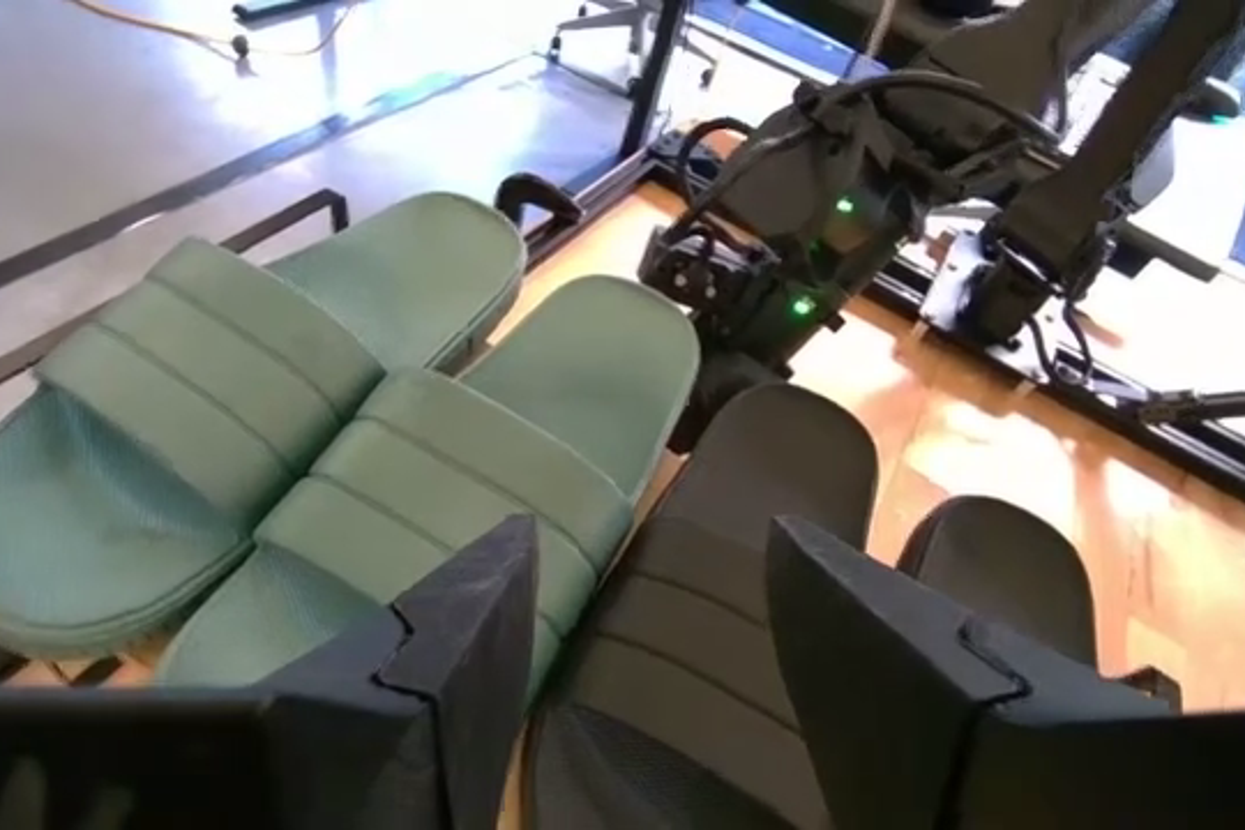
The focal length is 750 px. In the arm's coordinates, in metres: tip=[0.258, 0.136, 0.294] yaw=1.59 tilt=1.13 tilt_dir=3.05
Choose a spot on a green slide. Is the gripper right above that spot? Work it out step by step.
Green slide: at (114, 492)
Going straight down, the gripper lands at: (537, 777)
Offset right in the picture: about -0.124 m
Offset up in the picture: about 0.070 m
Picture right, in the arm's axes = (cos(yaw), sin(yaw)) = (cos(1.59), sin(1.59)) = (-0.019, 1.000)
Picture up, in the arm's axes = (-sin(yaw), cos(yaw)) = (-1.000, -0.019)
Move = offset right * picture right + offset up * picture up = -0.124 * (-0.019, 1.000) + 0.070 * (-1.000, -0.019) = (-0.068, -0.125) m
New position = tip + move = (0.258, 0.136) + (-0.068, -0.125) = (0.190, 0.011) m
Length of the move = sqrt((-0.068)^2 + (-0.125)^2) = 0.142 m
Lined up (within 0.02 m)? 0.142 >= 0.02, so no
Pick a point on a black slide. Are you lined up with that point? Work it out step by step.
Black slide: at (662, 738)
Going straight down, the gripper lands at: (537, 777)
Offset right in the picture: about 0.032 m
Offset up in the picture: about 0.012 m
Picture right, in the arm's axes = (cos(yaw), sin(yaw)) = (cos(1.59), sin(1.59)) = (-0.019, 1.000)
Picture up, in the arm's axes = (-sin(yaw), cos(yaw)) = (-1.000, -0.019)
Move = offset right * picture right + offset up * picture up = 0.032 * (-0.019, 1.000) + 0.012 * (-1.000, -0.019) = (-0.013, 0.032) m
New position = tip + move = (0.258, 0.136) + (-0.013, 0.032) = (0.245, 0.168) m
Length of the move = sqrt((-0.013)^2 + 0.032^2) = 0.035 m
Lined up (within 0.02 m)? 0.035 >= 0.02, so no
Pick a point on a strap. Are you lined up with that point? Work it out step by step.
Strap: at (217, 367)
Going straight down, the gripper lands at: (537, 777)
Offset right in the picture: about -0.101 m
Offset up in the picture: about 0.097 m
Picture right, in the arm's axes = (cos(yaw), sin(yaw)) = (cos(1.59), sin(1.59)) = (-0.019, 1.000)
Picture up, in the arm's axes = (-sin(yaw), cos(yaw)) = (-1.000, -0.019)
Move = offset right * picture right + offset up * picture up = -0.101 * (-0.019, 1.000) + 0.097 * (-1.000, -0.019) = (-0.095, -0.103) m
New position = tip + move = (0.258, 0.136) + (-0.095, -0.103) = (0.163, 0.033) m
Length of the move = sqrt((-0.095)^2 + (-0.103)^2) = 0.140 m
Lined up (within 0.02 m)? 0.140 >= 0.02, so no
